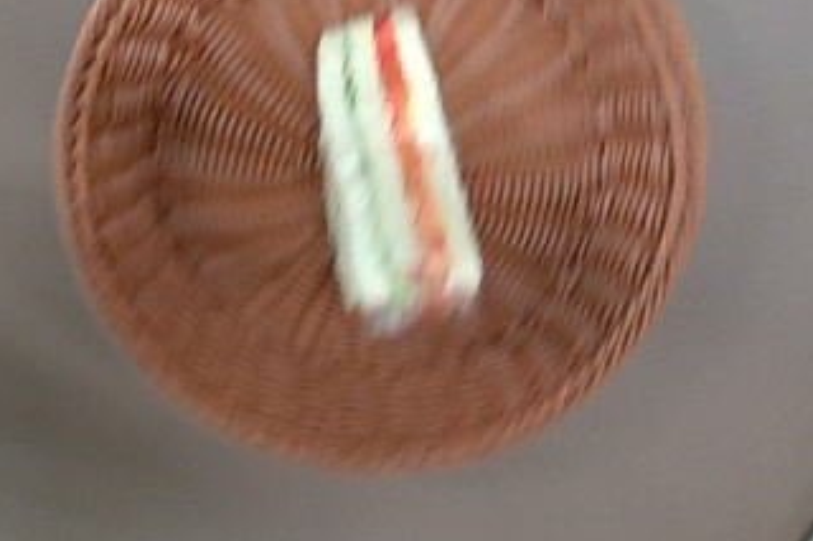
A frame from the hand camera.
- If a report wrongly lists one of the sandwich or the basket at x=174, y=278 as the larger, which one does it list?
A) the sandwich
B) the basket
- A)
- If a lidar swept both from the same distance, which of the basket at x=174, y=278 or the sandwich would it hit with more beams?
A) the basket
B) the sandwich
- A)
